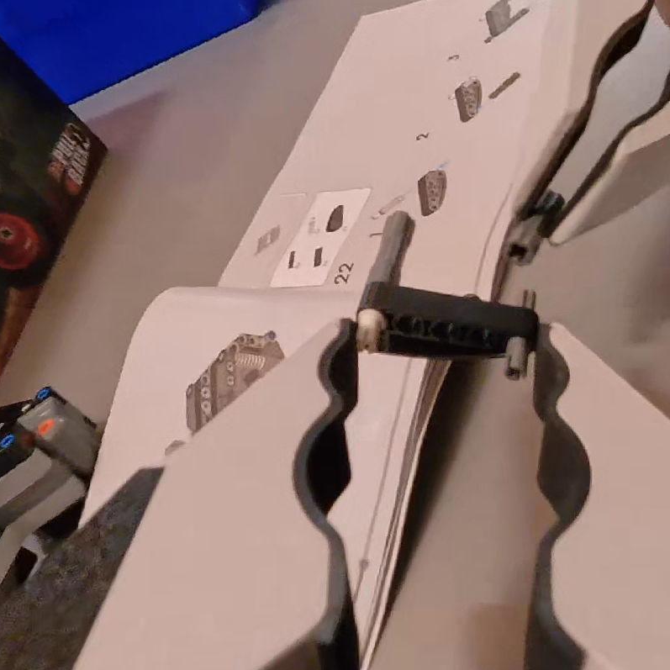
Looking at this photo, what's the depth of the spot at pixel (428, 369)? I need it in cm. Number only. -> 19.0
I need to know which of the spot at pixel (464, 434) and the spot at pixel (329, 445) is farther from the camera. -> spot at pixel (464, 434)
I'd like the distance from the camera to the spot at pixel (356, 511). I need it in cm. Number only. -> 18.8
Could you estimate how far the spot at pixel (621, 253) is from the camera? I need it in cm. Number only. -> 20.5
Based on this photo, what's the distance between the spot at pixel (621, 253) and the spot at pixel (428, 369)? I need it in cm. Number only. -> 7.5
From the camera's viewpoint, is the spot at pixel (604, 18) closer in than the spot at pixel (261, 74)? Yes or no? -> yes
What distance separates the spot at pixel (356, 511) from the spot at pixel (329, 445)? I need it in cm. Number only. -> 8.9
